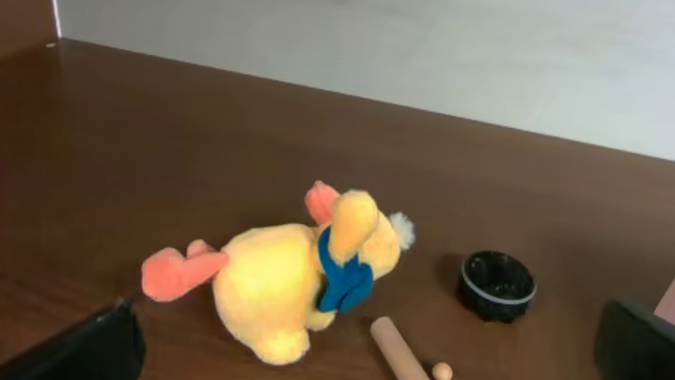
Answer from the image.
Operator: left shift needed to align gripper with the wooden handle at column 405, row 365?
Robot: No.
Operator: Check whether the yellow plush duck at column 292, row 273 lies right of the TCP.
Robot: No.
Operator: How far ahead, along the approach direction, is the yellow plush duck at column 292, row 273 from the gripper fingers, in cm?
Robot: Approx. 13.9 cm.
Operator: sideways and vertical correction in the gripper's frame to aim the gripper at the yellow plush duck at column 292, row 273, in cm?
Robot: 4.4 cm left and 10.3 cm down.
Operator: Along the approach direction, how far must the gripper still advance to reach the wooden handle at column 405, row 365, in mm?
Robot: Approx. 124 mm.
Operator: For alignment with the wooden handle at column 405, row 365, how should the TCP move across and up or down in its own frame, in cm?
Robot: 1.9 cm right and 15.7 cm down.
